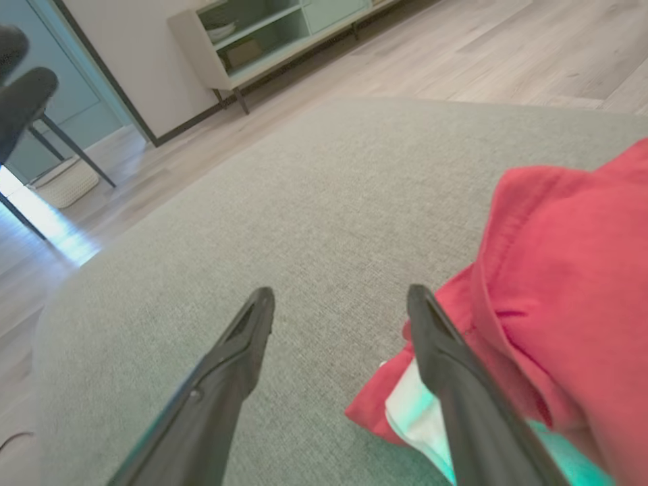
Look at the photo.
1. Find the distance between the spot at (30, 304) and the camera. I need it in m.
1.208 meters
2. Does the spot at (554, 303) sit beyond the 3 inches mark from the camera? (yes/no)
yes
